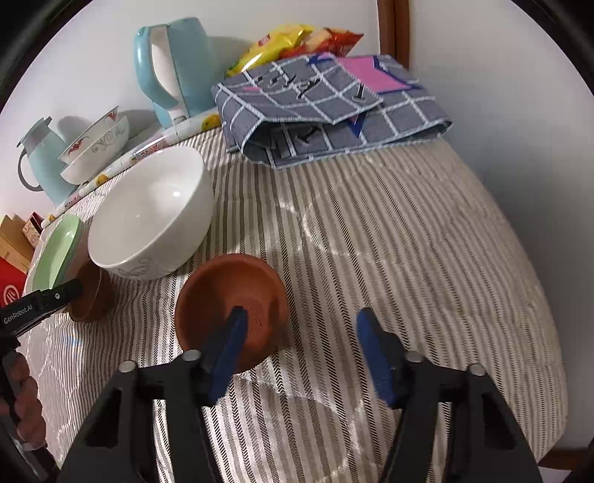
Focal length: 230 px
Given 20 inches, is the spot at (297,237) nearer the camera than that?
Yes
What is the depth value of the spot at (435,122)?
Approximately 7.4 inches
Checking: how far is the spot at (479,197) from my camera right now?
Approximately 6.8 inches
